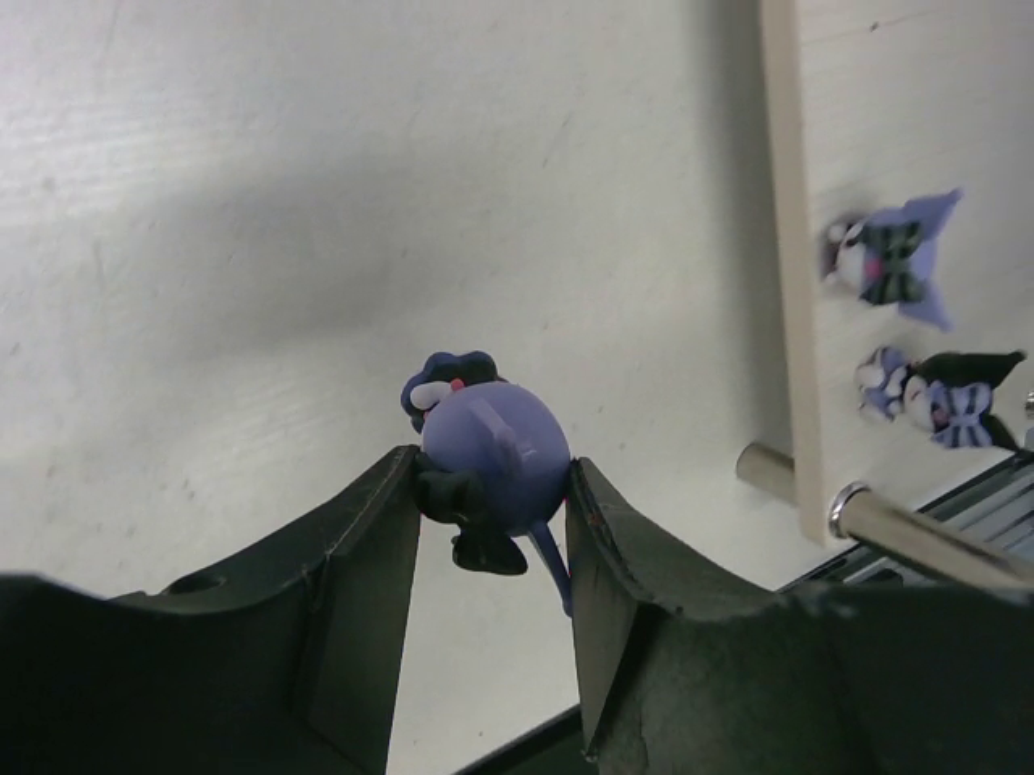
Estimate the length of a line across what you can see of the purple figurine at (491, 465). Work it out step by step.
Physical span: about 5.6 cm
Edges: (473, 352), (509, 573)
Apparent span = sqrt((509 - 473)^2 + (573 - 352)^2) = 224 px
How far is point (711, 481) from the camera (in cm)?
36.0
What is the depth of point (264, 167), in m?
0.222
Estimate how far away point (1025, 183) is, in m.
0.309
